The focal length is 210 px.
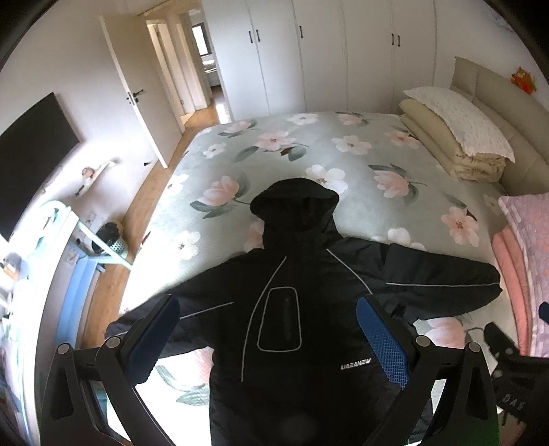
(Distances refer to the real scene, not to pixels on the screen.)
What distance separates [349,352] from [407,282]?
0.238m

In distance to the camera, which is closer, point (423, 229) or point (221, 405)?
point (221, 405)

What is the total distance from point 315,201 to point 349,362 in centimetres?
44.9

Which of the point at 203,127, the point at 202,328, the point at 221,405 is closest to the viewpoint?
the point at 221,405

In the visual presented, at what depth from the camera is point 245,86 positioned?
4.740ft

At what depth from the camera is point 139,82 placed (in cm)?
128.4

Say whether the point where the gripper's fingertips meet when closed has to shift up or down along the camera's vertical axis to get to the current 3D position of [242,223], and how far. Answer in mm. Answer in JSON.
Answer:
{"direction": "up", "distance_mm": 72}

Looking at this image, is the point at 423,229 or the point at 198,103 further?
the point at 198,103

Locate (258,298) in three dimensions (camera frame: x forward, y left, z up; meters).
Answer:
(0.503, 0.029, -0.154)

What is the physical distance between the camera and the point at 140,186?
1.751m

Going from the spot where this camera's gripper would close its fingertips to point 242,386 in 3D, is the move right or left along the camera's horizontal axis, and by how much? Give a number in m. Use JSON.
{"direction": "left", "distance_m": 0.062}

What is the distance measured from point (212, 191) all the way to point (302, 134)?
21.04 inches

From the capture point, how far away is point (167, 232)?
69.4 centimetres

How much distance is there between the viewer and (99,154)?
1.174m

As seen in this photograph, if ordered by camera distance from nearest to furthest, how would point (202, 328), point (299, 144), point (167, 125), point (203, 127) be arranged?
point (202, 328) < point (299, 144) < point (167, 125) < point (203, 127)

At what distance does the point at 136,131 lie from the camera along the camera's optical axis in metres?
1.520

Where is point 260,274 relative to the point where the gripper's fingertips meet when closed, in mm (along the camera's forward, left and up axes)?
(408, 25, -64)

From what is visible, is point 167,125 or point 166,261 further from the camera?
point 167,125

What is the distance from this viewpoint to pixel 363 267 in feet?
1.668

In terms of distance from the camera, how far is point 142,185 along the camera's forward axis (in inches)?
69.74

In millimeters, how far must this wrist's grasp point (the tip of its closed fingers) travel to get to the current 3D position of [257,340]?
376

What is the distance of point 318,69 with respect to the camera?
50.99 inches

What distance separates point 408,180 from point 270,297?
0.689 m

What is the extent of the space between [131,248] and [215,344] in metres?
1.251

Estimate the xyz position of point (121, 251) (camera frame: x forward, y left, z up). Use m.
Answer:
(1.201, 1.021, -0.107)

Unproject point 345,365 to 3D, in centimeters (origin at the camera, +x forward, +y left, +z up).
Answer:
(38.1, -16.2, -28.3)

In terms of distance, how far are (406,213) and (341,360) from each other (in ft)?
1.669
